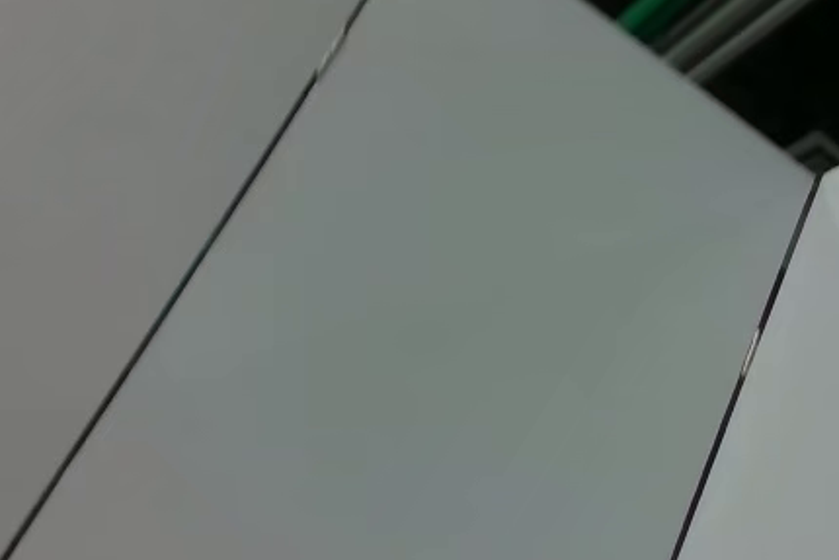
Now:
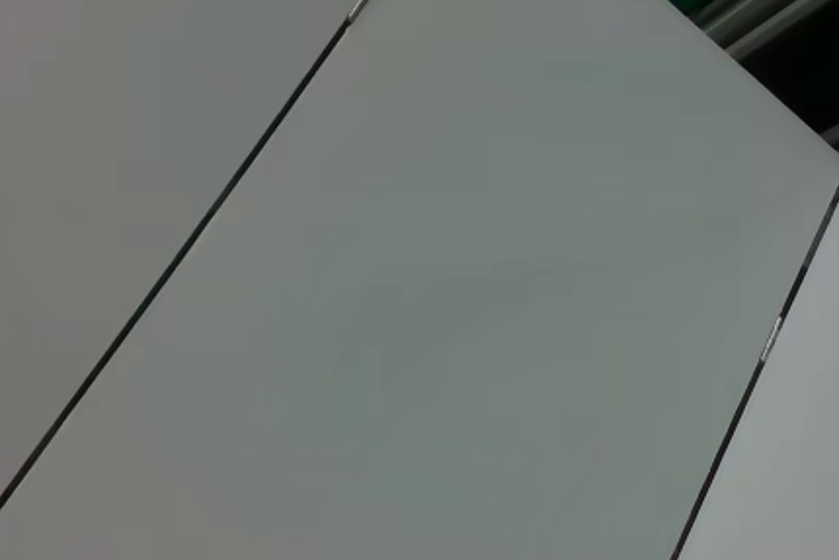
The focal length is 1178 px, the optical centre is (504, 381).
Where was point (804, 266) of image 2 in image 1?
[778, 279]
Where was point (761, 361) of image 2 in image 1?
[742, 374]
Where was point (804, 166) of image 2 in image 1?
[770, 183]
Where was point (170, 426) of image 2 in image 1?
[170, 469]
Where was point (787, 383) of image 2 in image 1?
[768, 392]
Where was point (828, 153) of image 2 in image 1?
[793, 168]
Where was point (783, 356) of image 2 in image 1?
[764, 366]
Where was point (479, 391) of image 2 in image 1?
[468, 417]
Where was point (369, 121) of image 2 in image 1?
[348, 163]
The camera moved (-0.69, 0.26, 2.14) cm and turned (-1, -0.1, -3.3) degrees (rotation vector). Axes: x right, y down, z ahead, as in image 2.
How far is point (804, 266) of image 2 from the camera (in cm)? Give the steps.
Same point in image 1: (778, 279)
Lens distortion: small
Without the rotation = (778, 279) rotated by (1, 0.1, 3.3) degrees = (787, 274)
Shift in x = 787 - 804 = -17 px
Pixels from centre = 787 - 504 = 283 px
Depth = (focal length * move right - pixels from centre * move ahead) / shift = (1178 * (-0.69) - 283 * 2.14) / (-17) = (-812.82 - 605.62) / (-17) = -1418.44 / (-17) = 83.4 cm
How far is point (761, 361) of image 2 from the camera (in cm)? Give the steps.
Same point in image 1: (742, 374)
Lens distortion: small
Without the rotation = (742, 374) rotated by (1, 0.1, 3.3) degrees = (745, 367)
Shift in x = 745 - 761 = -16 px
Pixels from centre = 745 - 504 = 241 px
Depth = (focal length * move right - pixels from centre * move ahead) / shift = (1178 * (-0.69) - 241 * 2.14) / (-16) = (-812.82 - 515.74) / (-16) = -1328.56 / (-16) = 83.0 cm
